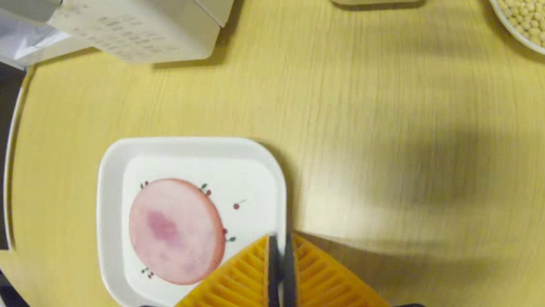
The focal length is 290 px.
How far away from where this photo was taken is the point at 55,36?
0.21 meters

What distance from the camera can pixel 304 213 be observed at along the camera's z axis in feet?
0.48

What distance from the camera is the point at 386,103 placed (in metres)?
0.14

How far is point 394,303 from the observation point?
122 millimetres

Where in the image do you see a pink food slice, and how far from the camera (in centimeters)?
(175, 230), 15.8 centimeters

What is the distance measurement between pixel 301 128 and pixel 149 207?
113 mm

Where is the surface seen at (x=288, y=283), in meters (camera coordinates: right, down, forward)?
(0.007, 0.061, 0.102)

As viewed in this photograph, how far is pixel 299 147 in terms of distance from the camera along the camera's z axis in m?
0.15

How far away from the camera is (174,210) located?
16.1 centimetres

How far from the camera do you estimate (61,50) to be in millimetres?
228

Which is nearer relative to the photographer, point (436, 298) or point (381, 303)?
point (381, 303)

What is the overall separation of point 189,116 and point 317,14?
116 millimetres

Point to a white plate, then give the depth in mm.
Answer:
[190, 159], 170 mm

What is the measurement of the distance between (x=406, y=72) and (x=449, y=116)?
0.120 ft

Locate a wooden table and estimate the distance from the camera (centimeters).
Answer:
[372,98], 14.1 centimeters

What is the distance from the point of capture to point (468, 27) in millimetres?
122

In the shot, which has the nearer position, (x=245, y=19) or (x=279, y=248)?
(x=279, y=248)

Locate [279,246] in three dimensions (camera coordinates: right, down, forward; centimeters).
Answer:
(0.3, 5.5, 13.7)

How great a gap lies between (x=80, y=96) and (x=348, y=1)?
0.27 meters

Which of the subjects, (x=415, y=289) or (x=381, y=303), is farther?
(x=415, y=289)
